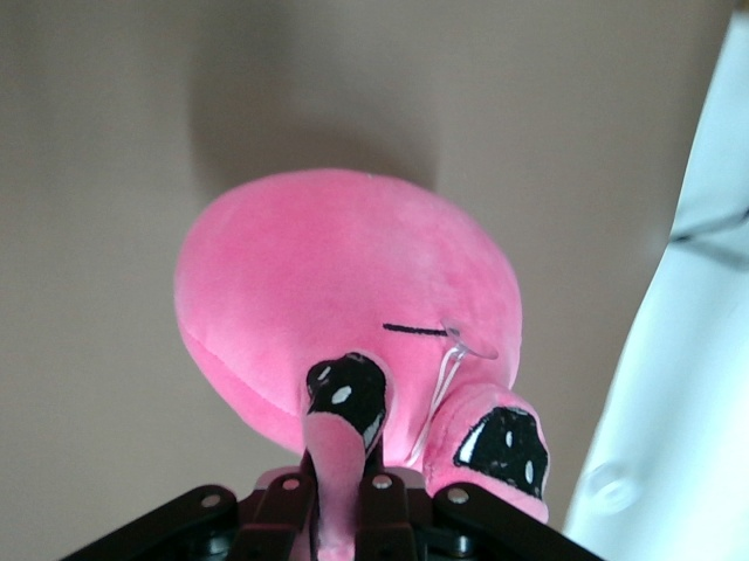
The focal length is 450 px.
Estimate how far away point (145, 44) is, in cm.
33.1
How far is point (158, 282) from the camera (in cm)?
39.8
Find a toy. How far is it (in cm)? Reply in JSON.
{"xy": [349, 309], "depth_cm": 27.1}
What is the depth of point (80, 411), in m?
0.43
